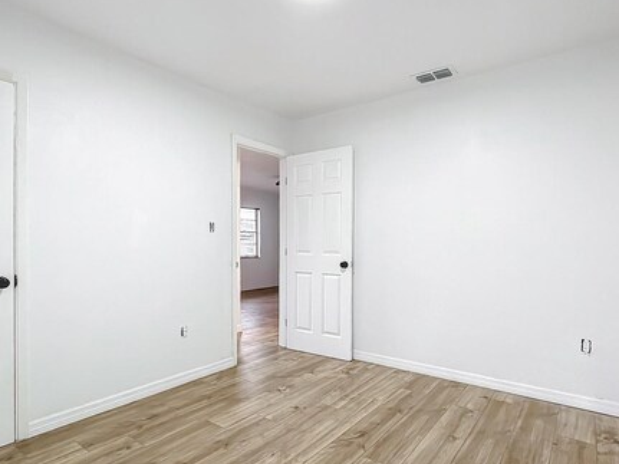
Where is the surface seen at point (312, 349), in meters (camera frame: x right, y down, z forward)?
(0.01, 1.27, 4.07)

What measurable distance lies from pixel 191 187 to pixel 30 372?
1782 millimetres

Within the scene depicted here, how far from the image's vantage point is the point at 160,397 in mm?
2809

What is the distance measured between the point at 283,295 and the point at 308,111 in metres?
2.03

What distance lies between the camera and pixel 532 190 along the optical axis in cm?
310

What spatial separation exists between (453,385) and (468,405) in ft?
1.31

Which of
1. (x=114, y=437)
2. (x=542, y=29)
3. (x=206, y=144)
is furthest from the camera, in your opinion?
(x=206, y=144)

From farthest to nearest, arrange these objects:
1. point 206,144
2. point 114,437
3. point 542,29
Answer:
1. point 206,144
2. point 542,29
3. point 114,437

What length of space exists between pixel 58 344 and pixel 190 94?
220 centimetres

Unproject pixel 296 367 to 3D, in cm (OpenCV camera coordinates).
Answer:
(-14, 129, 360)

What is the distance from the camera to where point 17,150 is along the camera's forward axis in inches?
83.3

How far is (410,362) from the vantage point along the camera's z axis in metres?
3.60

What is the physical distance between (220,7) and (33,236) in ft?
5.83

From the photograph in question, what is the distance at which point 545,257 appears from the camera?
303cm

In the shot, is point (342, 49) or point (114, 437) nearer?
point (114, 437)

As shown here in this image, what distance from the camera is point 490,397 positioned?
9.93ft

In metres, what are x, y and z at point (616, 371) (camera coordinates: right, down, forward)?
(2.07, 0.96, 2.77)

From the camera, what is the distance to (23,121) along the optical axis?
2148mm

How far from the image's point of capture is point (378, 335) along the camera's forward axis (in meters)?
3.80

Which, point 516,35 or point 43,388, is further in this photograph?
point 516,35

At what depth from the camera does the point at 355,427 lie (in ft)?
8.06

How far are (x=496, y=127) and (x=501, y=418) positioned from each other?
220cm

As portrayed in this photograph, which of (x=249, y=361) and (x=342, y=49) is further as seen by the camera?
(x=249, y=361)
